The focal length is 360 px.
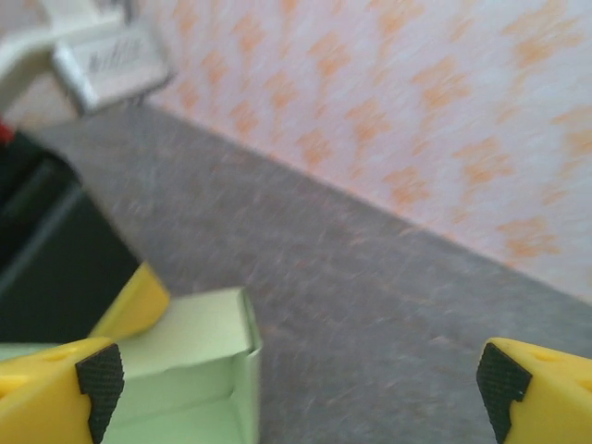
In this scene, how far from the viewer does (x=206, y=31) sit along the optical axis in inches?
21.93

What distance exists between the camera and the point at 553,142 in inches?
13.30

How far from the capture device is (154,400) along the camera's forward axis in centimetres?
22.2

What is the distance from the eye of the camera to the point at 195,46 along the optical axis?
586mm

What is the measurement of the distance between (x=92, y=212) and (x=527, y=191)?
39.1 centimetres

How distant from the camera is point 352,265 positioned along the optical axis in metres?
0.374

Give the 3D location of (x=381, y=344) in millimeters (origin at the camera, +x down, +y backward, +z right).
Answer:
(103, -297, 67)

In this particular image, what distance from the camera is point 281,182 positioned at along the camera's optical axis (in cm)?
49.7

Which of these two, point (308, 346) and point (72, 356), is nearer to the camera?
point (72, 356)

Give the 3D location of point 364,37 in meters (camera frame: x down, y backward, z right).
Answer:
(-0.207, -0.410, 0.074)

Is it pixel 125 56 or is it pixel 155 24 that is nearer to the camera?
pixel 125 56

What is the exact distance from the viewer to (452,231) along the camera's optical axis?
0.432 m

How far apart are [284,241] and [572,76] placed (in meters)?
0.305

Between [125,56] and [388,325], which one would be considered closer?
[125,56]

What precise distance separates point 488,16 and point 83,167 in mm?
494

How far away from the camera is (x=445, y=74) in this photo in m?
0.373

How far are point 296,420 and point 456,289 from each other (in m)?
0.209
